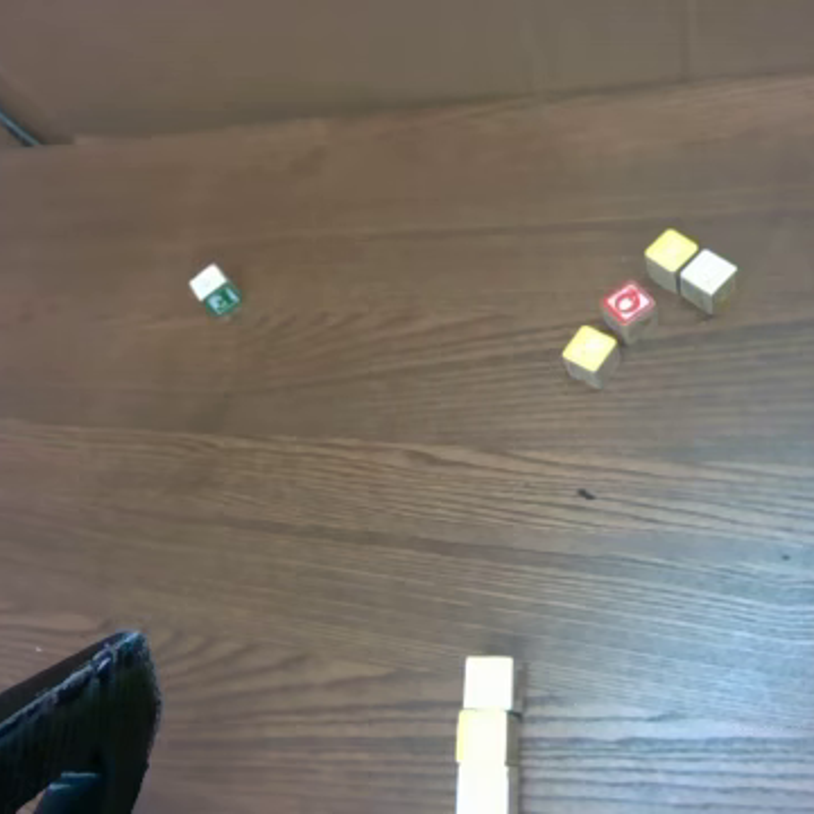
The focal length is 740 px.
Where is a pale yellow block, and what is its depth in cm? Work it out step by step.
Location: (485, 724)
Edge pixels: (457, 738), (516, 738)
Size in the image = 516 - 457 = 59 px
Real size ≈ 3.5 cm
Distance = focal length · real size / size in the image = 740 · 3.5 / 59 = 43.9 cm
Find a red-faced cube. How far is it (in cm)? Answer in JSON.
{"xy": [631, 313], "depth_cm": 53.6}
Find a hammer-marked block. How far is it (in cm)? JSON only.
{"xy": [672, 249], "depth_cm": 55.0}
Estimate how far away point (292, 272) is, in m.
0.69
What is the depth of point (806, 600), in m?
0.45
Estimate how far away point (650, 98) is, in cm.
66.6
